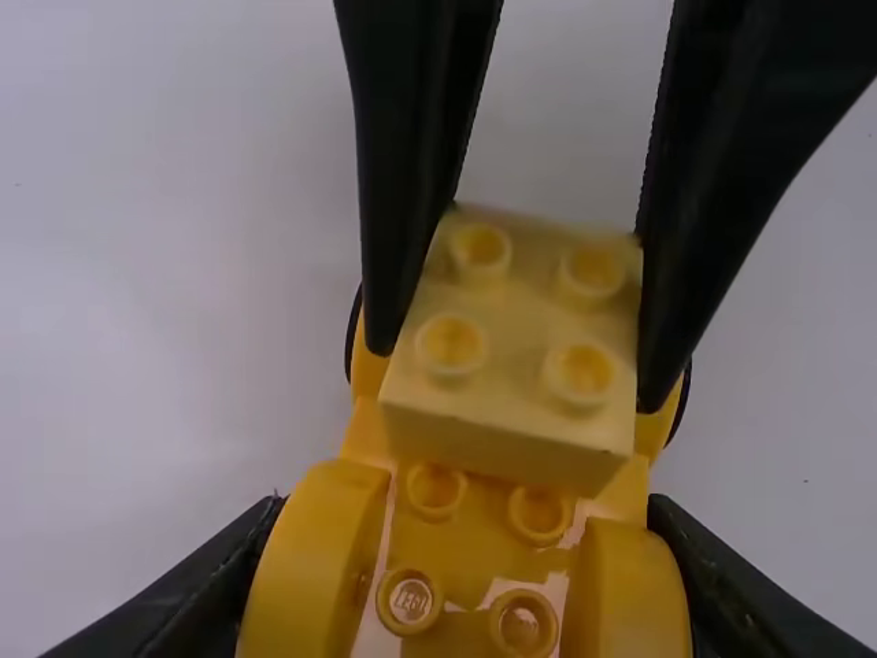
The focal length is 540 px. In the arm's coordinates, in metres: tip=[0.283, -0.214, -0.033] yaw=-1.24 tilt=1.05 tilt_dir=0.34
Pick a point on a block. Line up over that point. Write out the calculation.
Block: pixel (515, 322)
Going straight down, the gripper lands at: (453, 528)
Error right in the image ≈ 0.010 m
Error up in the image ≈ 0.020 m
Image right, in the arm's axes = (cos(yaw), sin(yaw)) = (cos(-1.24), sin(-1.24)) = (0.325, -0.946)
Image up, in the arm's axes = (-sin(yaw), cos(yaw)) = (0.946, 0.325)
Move = error right × image right + error up × image up = 0.010 × (0.325, -0.946) + 0.020 × (0.946, 0.325) = (0.022, -0.003) m
Goal = tip + move = (0.283, -0.214) + (0.022, -0.003) = (0.305, -0.217) m
Distance to move = √(0.022² + (-0.003)²) = 0.022 m
Lined up before the move (within 0.02 m)? 0.022 ≥ 0.02, so no
